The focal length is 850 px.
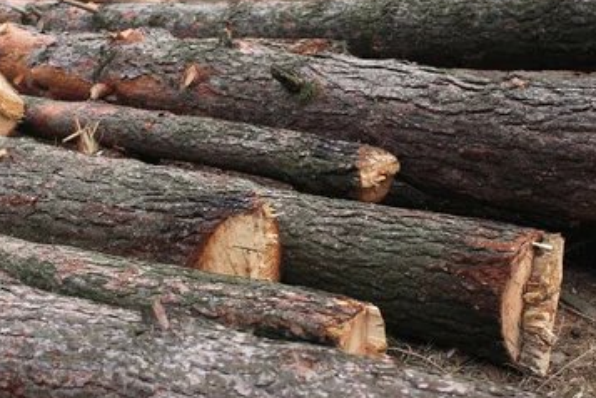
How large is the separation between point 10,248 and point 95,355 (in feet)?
4.19

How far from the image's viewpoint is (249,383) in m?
2.98

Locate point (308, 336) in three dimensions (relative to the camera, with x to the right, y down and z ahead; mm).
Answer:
(38, 561, 3510)

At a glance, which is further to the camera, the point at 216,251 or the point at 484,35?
the point at 484,35

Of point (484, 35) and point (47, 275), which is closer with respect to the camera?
point (47, 275)

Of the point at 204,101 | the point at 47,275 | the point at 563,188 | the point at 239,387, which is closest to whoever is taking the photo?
the point at 239,387

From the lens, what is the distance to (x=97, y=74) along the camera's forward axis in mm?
6668

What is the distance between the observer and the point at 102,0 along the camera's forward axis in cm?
1166

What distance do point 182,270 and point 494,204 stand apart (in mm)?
2239

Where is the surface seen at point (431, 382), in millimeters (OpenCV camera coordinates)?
(450, 620, 2969)

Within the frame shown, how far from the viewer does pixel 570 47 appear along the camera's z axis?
610 centimetres

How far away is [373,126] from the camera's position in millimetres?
5538

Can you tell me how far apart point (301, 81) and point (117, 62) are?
1.69 meters

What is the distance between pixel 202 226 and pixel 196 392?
1423 mm

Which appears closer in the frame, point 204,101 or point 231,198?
point 231,198

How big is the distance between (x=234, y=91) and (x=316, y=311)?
2801 millimetres

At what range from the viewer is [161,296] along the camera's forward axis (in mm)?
3731

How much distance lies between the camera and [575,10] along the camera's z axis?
6.00 meters

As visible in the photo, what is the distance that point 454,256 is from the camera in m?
4.28

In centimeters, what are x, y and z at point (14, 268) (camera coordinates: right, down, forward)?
(-139, 34, 408)

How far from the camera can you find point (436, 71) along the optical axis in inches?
225

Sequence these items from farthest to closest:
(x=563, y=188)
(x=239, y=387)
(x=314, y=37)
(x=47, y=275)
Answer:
(x=314, y=37), (x=563, y=188), (x=47, y=275), (x=239, y=387)

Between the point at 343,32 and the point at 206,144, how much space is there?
7.82ft
